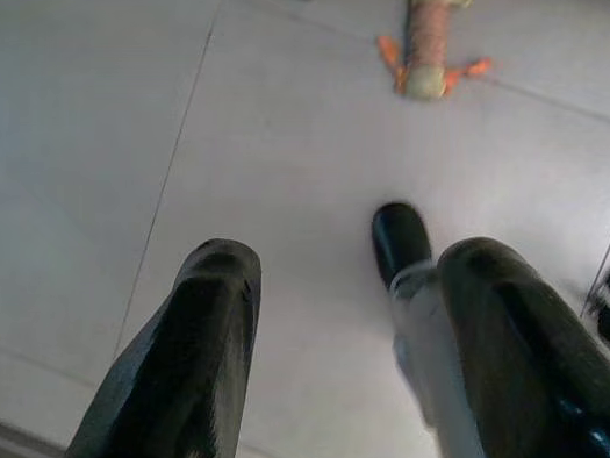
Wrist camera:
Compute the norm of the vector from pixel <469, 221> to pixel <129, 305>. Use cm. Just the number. 47.9
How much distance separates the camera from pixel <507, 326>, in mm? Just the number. 70
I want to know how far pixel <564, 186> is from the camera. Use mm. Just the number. 587
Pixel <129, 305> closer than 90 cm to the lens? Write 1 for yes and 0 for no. 1
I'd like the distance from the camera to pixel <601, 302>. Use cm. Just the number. 58.9
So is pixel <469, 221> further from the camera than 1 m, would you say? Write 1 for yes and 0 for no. 0
